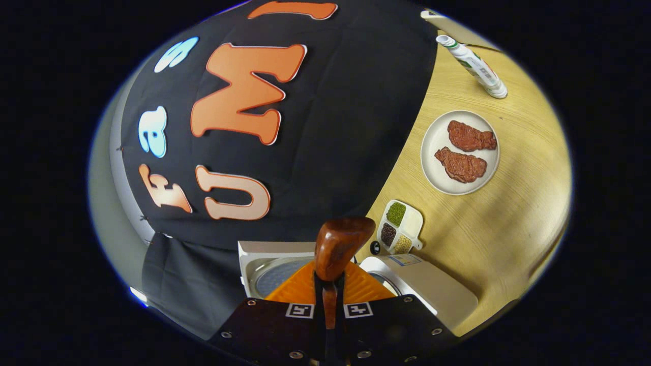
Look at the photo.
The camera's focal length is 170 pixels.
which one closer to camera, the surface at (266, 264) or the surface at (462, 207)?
The surface at (266, 264).
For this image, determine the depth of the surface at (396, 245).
16.5 inches.
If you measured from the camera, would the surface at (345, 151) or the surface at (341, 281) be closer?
The surface at (341, 281).
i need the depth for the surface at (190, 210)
19.9 inches.
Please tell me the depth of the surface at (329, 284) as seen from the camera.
3.7 inches.
